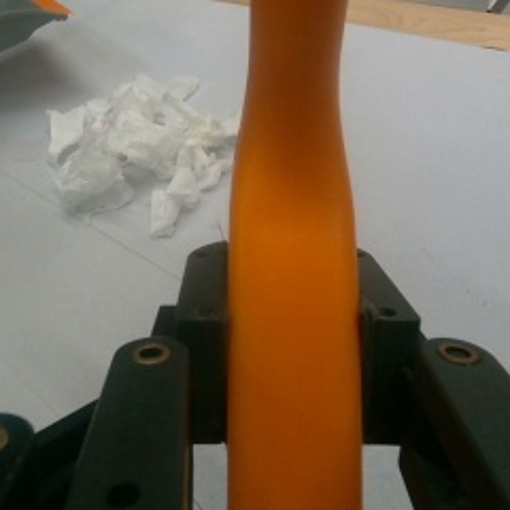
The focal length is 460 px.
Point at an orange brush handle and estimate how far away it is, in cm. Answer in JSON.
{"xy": [294, 426], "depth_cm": 7.3}
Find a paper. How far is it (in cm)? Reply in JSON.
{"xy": [137, 130], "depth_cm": 30.4}
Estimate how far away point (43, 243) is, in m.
0.298
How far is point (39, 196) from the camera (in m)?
0.329
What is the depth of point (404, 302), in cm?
8.2
